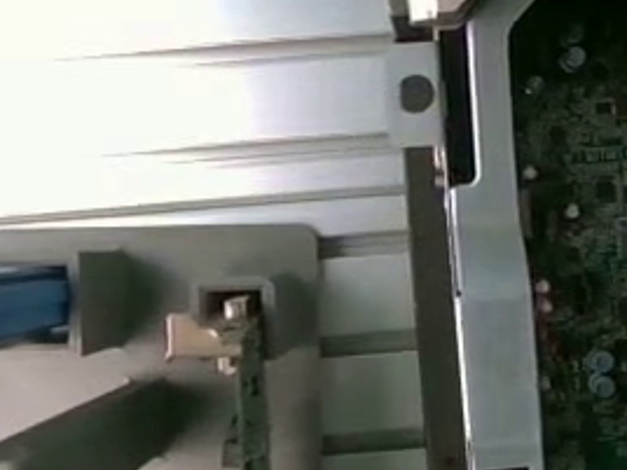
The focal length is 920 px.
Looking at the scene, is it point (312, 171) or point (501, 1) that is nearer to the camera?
point (501, 1)

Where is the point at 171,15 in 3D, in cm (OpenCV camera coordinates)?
(-5.5, -8.8, 38.5)

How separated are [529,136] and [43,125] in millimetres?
196

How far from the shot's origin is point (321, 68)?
1.230 ft

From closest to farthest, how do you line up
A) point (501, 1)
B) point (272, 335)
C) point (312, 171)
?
point (501, 1) < point (272, 335) < point (312, 171)

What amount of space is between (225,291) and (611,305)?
0.470 feet

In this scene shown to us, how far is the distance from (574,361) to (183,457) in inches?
6.31

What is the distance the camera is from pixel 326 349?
0.38m

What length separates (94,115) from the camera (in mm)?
391

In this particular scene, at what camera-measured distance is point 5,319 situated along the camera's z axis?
0.30m

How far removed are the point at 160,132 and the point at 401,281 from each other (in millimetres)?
114

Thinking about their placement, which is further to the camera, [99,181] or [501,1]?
[99,181]

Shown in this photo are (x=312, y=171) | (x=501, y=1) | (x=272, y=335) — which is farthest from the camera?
(x=312, y=171)

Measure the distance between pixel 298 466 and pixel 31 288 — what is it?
0.12 m

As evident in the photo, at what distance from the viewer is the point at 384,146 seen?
0.37 m

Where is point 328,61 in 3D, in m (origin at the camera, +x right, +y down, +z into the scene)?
(0.007, -0.069, 0.374)

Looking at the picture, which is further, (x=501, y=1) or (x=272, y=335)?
(x=272, y=335)

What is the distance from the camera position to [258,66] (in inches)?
14.93

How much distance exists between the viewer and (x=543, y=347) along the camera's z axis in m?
0.34

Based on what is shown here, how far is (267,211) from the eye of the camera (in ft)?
1.25

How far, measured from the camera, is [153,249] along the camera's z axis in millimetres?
382

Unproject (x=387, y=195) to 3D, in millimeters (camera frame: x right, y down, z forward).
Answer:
(30, -16, 371)

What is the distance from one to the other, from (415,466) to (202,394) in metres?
0.09
